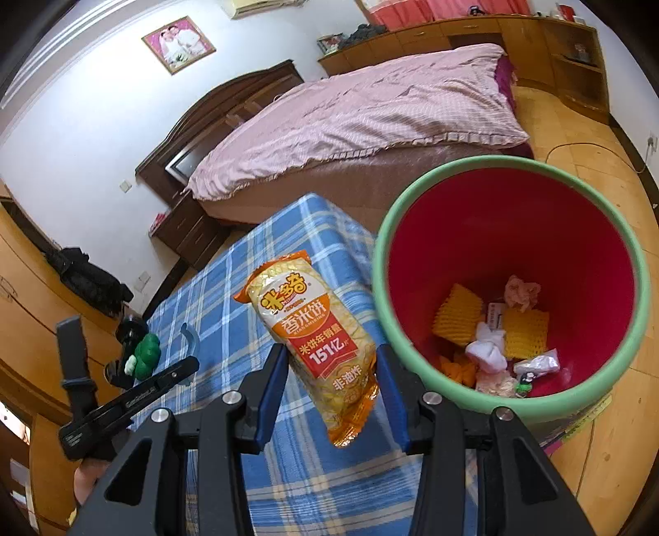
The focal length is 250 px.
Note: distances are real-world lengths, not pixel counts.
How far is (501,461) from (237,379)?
9.80 inches

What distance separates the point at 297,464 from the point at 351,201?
74.5cm

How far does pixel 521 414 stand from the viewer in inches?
3.68

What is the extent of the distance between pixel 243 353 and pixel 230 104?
2539 millimetres

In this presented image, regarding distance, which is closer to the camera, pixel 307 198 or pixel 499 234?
pixel 499 234

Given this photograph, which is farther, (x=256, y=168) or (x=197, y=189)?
(x=197, y=189)

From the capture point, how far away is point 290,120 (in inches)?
51.46

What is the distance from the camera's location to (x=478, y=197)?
230 mm

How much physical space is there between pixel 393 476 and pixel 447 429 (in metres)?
0.103

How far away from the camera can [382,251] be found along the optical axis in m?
0.211

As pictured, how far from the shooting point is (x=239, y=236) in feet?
5.807

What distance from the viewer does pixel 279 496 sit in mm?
146

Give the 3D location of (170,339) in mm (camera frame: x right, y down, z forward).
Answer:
(-276, 91, 368)

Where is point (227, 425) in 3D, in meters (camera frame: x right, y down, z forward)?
(-0.031, 0.041, 0.063)

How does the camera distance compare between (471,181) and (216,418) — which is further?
(471,181)

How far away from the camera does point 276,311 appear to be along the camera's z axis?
0.391 ft

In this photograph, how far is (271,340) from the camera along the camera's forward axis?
247mm
